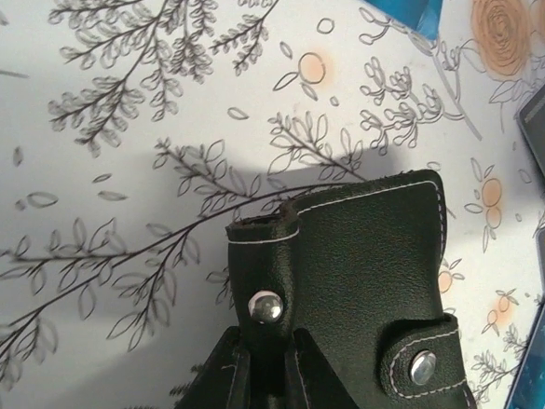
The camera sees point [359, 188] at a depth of 105 mm.
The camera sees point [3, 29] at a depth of 78 mm.
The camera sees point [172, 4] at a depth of 95 mm.
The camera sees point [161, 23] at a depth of 93 mm.
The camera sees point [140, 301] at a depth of 93 mm.
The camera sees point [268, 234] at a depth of 80 mm.
